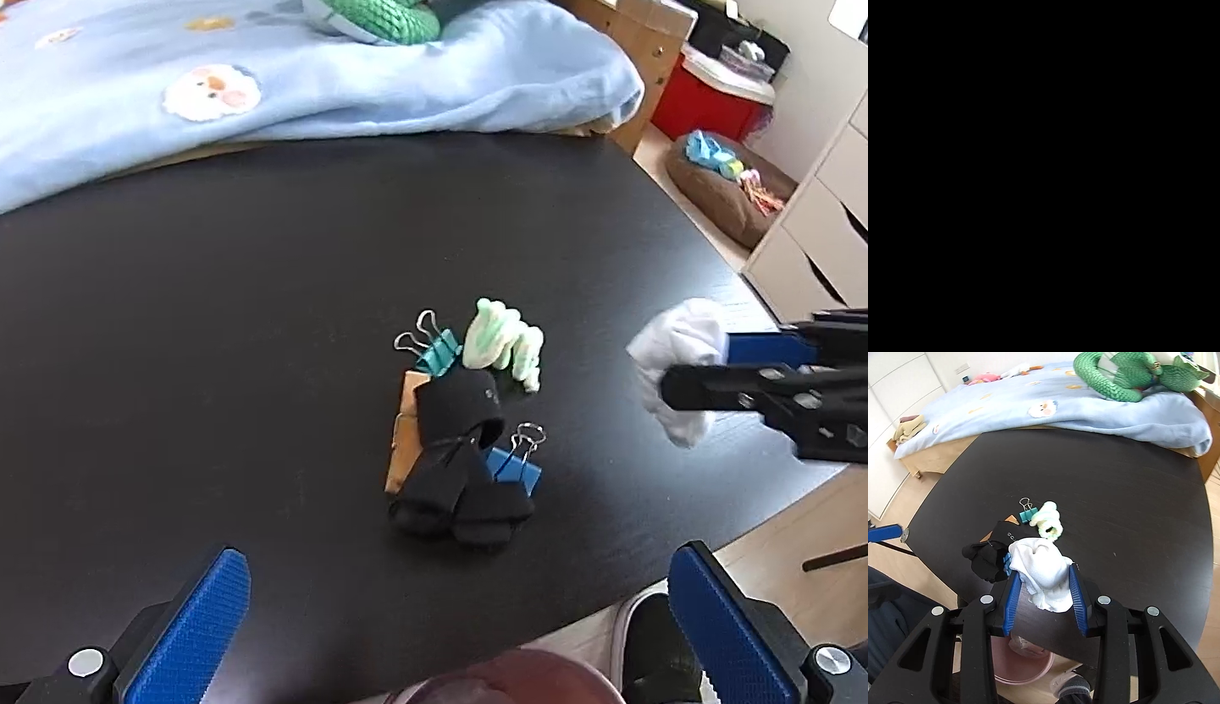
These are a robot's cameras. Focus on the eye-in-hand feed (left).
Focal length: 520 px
Q: Give the range difference of the blue blanket seen at (x=115, y=82) relative to pixel (x=27, y=569).
A: Roughly 0.203 meters
Q: farther from camera: the pale green twisted wad seen at (x=505, y=344) or the white tissue seen at (x=678, y=353)?
A: The pale green twisted wad
Q: How much distance separates the camera from the blue binder clip seen at (x=514, y=466)?
A: Roughly 0.232 meters
Q: Depth-wise, which is further back, the teal binder clip seen at (x=437, y=353) or pixel (x=531, y=588)?
A: The teal binder clip seen at (x=437, y=353)
Q: What is the distance between the camera and pixel (x=263, y=437)?
A: Roughly 0.234 meters
Q: Which one's nearer, pixel (x=504, y=520) or pixel (x=724, y=469)?
A: Pixel (x=504, y=520)
